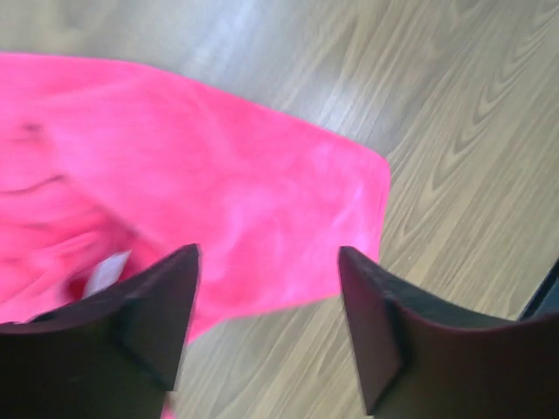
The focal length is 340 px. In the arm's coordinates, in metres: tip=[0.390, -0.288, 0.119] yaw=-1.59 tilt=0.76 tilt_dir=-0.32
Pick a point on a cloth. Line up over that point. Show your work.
Cloth: at (127, 156)
Spot straight below the gripper: (236, 214)
Gap right in the picture ≈ -0.068 m
Gap up in the picture ≈ 0.042 m
Picture right, in the arm's axes = (cos(yaw), sin(yaw)) = (cos(-1.59), sin(-1.59)) = (-0.019, -1.000)
Picture up, in the arm's axes = (-sin(yaw), cos(yaw)) = (1.000, -0.019)
Move = gap right · picture right + gap up · picture up = -0.068 · (-0.019, -1.000) + 0.042 · (1.000, -0.019) = (0.043, 0.067) m
New position = tip + move = (0.390, -0.288) + (0.043, 0.067) = (0.433, -0.221) m
Length of the move = √(0.043² + 0.067²) = 0.080 m
Lined up before moving (within 0.02 m)? 0.080 ≥ 0.02, so no
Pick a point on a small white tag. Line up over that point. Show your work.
Small white tag: at (106, 274)
Spot straight below the gripper: (236, 214)
Gap right in the picture ≈ -0.081 m
Gap up in the picture ≈ -0.025 m
Picture right, in the arm's axes = (cos(yaw), sin(yaw)) = (cos(-1.59), sin(-1.59)) = (-0.019, -1.000)
Picture up, in the arm's axes = (-sin(yaw), cos(yaw)) = (1.000, -0.019)
Move = gap right · picture right + gap up · picture up = -0.081 · (-0.019, -1.000) + (-0.025) · (1.000, -0.019) = (-0.023, 0.081) m
New position = tip + move = (0.390, -0.288) + (-0.023, 0.081) = (0.367, -0.207) m
Length of the move = √((-0.023)² + 0.081²) = 0.084 m
Lined up before moving (within 0.02 m)? 0.084 ≥ 0.02, so no
